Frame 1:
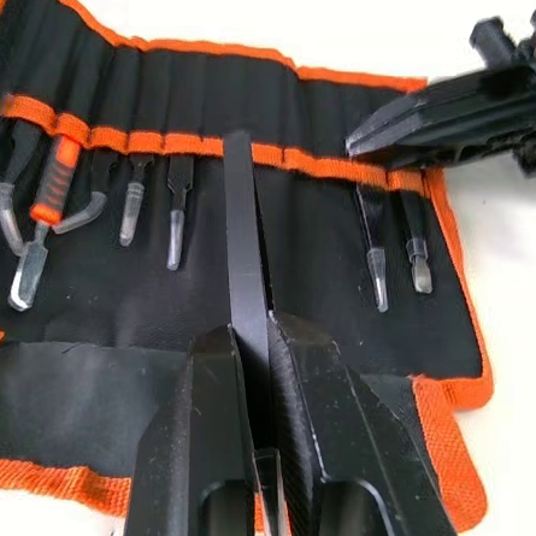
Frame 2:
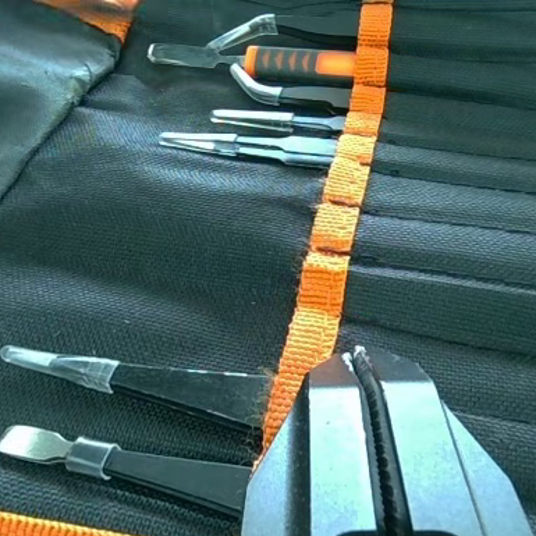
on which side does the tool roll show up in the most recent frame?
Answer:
right
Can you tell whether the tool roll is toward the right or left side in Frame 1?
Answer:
left
